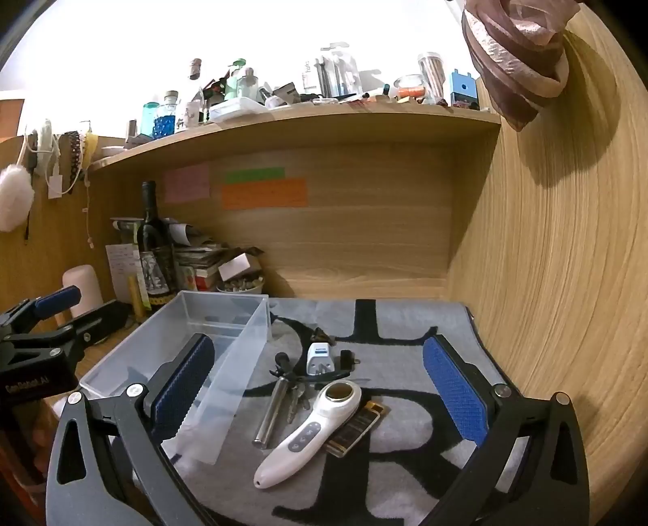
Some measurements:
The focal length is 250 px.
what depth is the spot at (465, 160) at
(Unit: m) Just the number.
0.378
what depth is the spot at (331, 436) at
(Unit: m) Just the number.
0.204
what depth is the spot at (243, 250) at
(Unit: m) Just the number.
0.580
